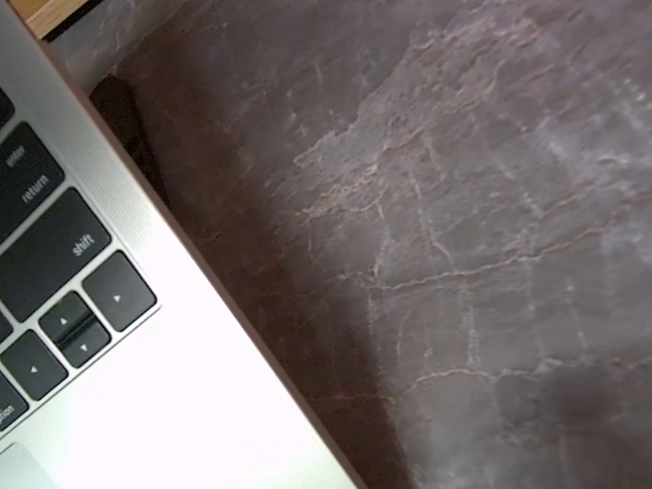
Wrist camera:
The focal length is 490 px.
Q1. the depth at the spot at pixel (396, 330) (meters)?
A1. About 0.163 m

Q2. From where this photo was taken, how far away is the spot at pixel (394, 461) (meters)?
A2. About 0.151 m

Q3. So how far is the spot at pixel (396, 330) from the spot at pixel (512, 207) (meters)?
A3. About 0.053 m

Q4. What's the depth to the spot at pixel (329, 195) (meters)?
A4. About 0.192 m

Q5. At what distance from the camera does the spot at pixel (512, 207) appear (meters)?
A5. About 0.154 m

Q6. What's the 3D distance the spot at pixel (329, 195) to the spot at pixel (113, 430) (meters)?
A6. About 0.105 m

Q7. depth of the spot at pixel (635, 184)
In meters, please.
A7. About 0.138 m

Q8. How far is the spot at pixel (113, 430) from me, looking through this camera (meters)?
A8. About 0.145 m

